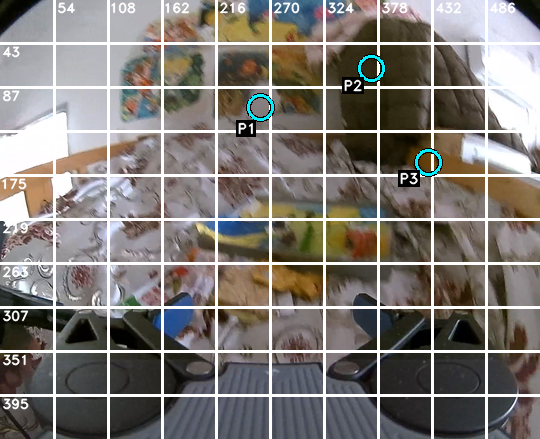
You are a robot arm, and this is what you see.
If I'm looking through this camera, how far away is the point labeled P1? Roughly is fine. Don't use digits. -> Forty-five inches
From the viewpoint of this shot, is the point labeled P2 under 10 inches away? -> No
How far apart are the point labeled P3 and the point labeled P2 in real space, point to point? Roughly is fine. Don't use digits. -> Sixteen inches
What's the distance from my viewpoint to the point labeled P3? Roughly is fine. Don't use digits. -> Twenty-three inches
